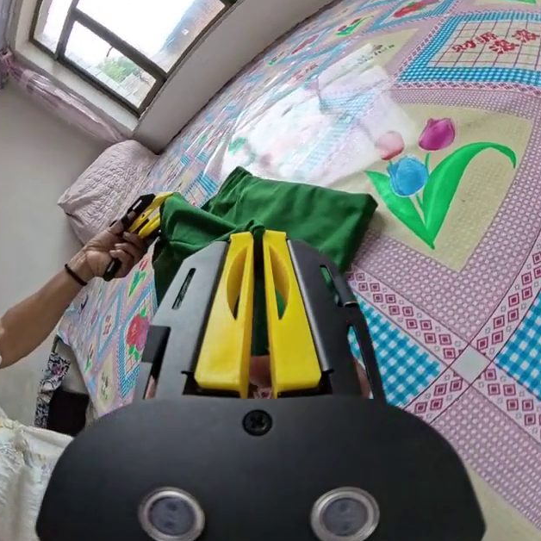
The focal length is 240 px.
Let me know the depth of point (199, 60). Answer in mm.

1409 mm, roughly.

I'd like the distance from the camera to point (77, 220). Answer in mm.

1754 mm, roughly.

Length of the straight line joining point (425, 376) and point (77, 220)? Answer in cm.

About 249.9 cm, straight-line.

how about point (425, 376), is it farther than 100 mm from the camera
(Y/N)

Y

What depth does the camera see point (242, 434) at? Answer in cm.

The camera is 4.7 cm from point (242, 434).

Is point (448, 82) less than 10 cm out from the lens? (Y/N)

N

